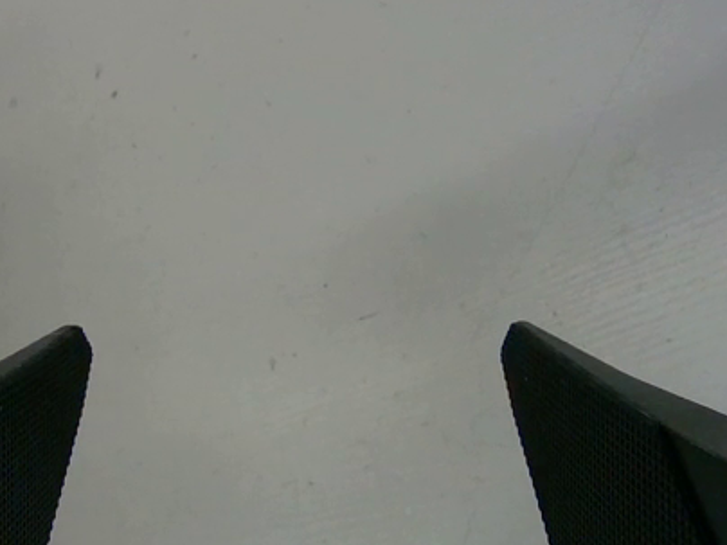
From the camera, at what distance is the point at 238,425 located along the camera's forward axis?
40.4 cm

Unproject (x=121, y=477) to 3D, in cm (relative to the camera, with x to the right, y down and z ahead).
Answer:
(-15.0, 12.8, 43.2)

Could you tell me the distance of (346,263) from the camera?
39.0cm

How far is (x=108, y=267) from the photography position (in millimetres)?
461

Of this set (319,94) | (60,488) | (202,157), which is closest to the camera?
(60,488)

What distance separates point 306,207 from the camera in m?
0.405

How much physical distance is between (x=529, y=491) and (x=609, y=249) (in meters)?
0.117

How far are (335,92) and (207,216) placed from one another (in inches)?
4.31

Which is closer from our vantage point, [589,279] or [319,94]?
[589,279]

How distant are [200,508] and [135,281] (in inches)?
5.80

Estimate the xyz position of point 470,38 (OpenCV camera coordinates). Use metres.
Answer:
(0.057, -0.125, 0.379)

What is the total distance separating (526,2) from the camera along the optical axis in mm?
369

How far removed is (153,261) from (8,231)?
0.485 feet

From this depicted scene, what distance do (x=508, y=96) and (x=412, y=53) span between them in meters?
0.062

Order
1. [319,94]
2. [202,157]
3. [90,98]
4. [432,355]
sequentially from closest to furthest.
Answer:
[432,355]
[319,94]
[202,157]
[90,98]

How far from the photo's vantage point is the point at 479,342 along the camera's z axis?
0.354 meters

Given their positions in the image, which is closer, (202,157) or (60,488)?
(60,488)

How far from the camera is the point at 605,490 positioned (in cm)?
10.4

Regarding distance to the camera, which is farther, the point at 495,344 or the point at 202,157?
the point at 202,157

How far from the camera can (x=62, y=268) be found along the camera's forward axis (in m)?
0.479

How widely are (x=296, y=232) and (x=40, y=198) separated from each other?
0.724 ft

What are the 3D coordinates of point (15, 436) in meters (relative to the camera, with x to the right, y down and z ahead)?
(-0.056, 0.026, 0.109)

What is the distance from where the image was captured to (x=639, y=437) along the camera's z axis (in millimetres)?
94
